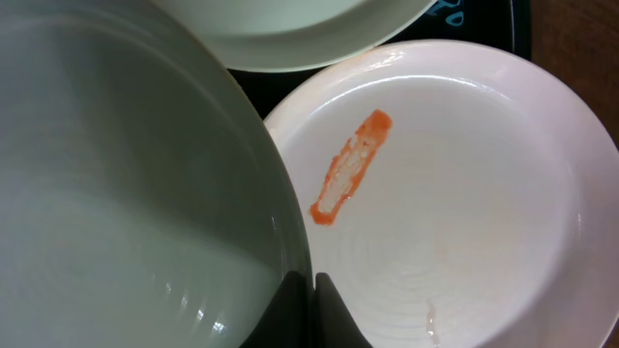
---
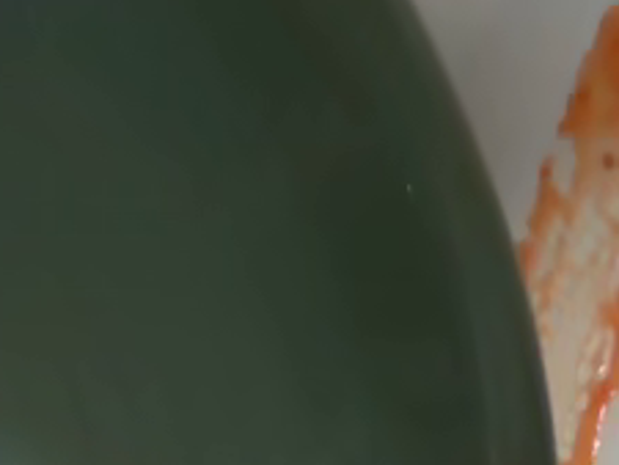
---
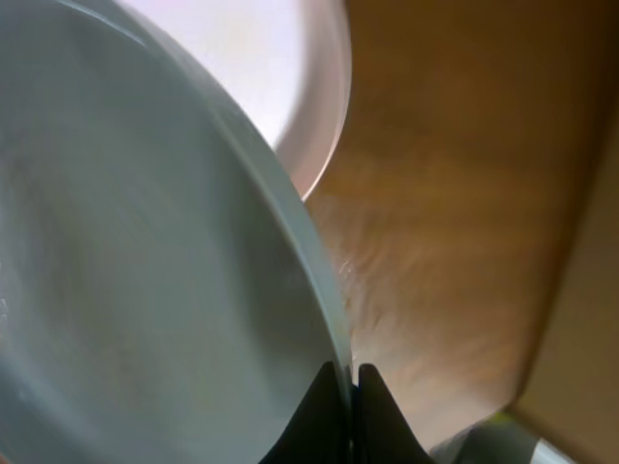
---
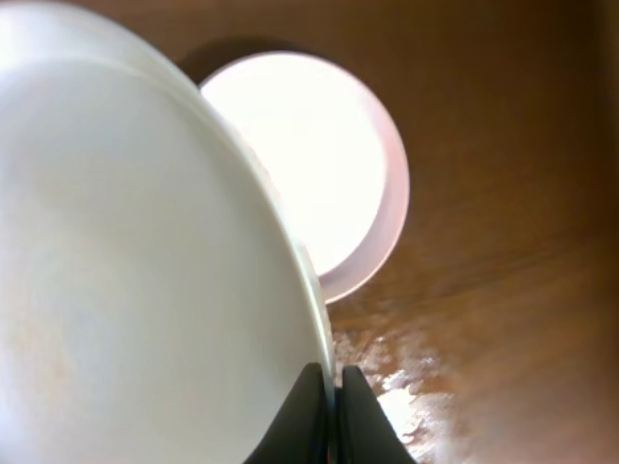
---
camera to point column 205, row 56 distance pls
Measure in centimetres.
32.2
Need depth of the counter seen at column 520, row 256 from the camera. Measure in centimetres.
42.1
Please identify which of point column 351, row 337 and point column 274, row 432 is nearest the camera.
point column 274, row 432
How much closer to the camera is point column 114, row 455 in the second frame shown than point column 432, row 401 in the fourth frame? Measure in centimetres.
25.6
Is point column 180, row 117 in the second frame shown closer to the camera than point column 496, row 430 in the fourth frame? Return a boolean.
True
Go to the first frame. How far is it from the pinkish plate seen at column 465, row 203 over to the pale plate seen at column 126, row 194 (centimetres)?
15.6
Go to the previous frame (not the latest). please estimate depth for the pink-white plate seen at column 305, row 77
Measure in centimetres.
23.1
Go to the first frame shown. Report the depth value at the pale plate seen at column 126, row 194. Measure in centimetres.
12.3
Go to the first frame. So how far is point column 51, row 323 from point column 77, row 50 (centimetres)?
12.1
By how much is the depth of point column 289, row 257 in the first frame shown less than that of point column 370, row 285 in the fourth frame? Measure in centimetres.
24.8
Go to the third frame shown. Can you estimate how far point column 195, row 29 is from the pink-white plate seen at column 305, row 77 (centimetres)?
6.0
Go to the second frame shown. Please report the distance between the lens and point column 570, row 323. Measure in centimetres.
11.2
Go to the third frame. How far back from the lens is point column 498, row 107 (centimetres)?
38.6
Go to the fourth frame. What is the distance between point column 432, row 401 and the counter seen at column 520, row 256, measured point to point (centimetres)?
16.7
